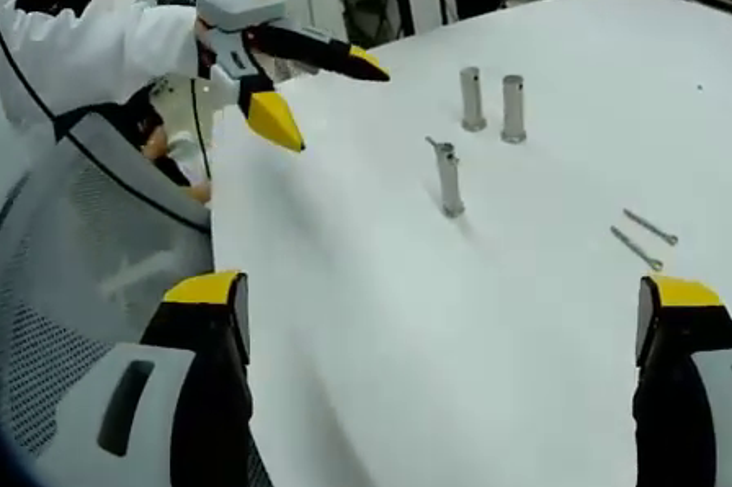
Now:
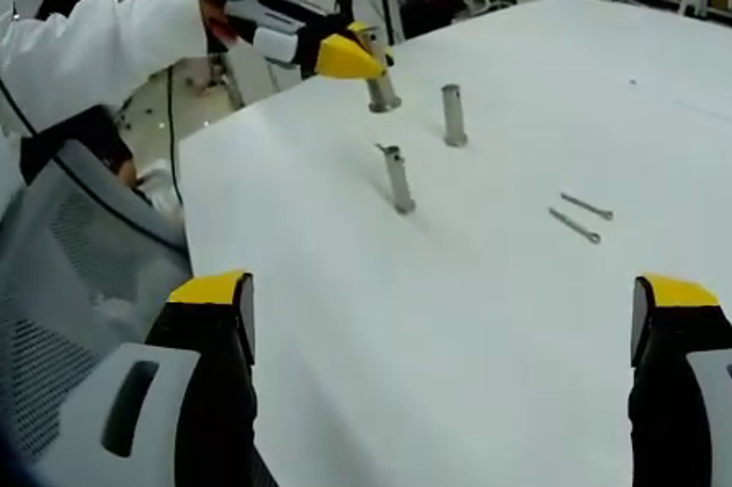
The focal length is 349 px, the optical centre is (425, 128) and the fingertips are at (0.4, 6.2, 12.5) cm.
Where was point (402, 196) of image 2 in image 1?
[452, 198]
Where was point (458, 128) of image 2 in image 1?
[517, 123]
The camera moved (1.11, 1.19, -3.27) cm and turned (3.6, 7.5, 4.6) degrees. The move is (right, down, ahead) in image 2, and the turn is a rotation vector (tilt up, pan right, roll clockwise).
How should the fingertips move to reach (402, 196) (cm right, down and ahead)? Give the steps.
Match in image 1: (452, 198)
Lens distortion: small
Corrected for the turn = (452, 198) rotated by (-3.6, -7.5, -4.6) degrees = (413, 220)
Disparity in y = 220 - 196 = 24 px
Pixels from centre = 220 - 128 = 92 px
Depth = (focal length * move down - pixels from centre * move ahead) / disparity = (349 * 1.19 - 92 * (-3.27)) / 24 = (415.31 - (-300.84)) / 24 = 716.15 / 24 = 29.8 cm
Right of the camera: about -2.0 cm
Down from the camera: about 6.0 cm
From the fingertips = (right, down, depth) - fingertips = (-2.0, 6.0, 29.8) - (0.4, 6.2, 12.5) = (-2.4, -0.2, 17.3) cm
Between the fingers? no
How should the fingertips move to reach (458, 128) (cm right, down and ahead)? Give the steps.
Match in image 1: (517, 123)
Lens distortion: too large to triangulate
Estimated depth: about 37.0 cm
Right of the camera = (x - centre x) * depth / focal length = (458 - 425) * 37.0 / 349 = 3.5 cm
Down from the camera = (y - centre y) * depth / focal length = (128 - 128) * 37.0 / 349 = 0.0 cm
From the fingertips = (right, down, depth) - fingertips = (3.5, 0.0, 37.0) - (0.4, 6.2, 12.5) = (3.1, -6.2, 24.5) cm
Between the fingers? no
